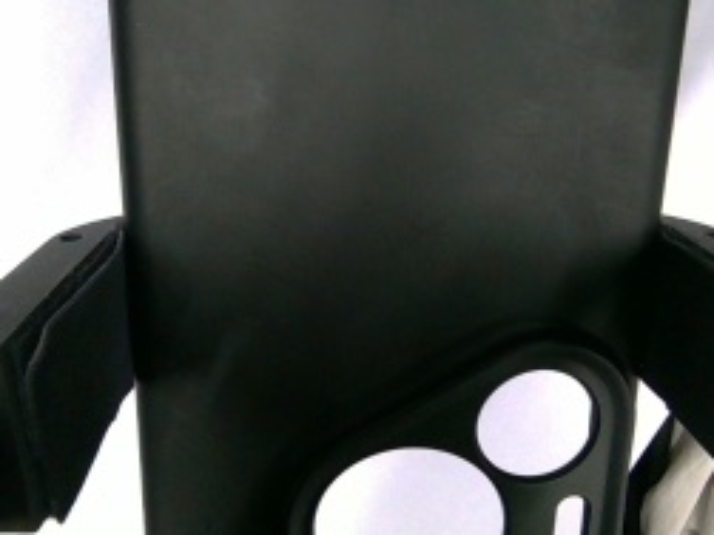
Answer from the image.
<question>From this vantage point, how far off is the surface at x=123, y=186 in cm?</question>
<answer>about 7.9 cm</answer>
<question>From this vantage point, how far off is the surface at x=607, y=81 in cm?</question>
<answer>about 7.7 cm</answer>
<question>From this vantage point, how far off is the surface at x=436, y=103 in cm?</question>
<answer>about 7.6 cm</answer>
<question>From this vantage point, how far off is the surface at x=672, y=391 in cm?</question>
<answer>about 8.4 cm</answer>
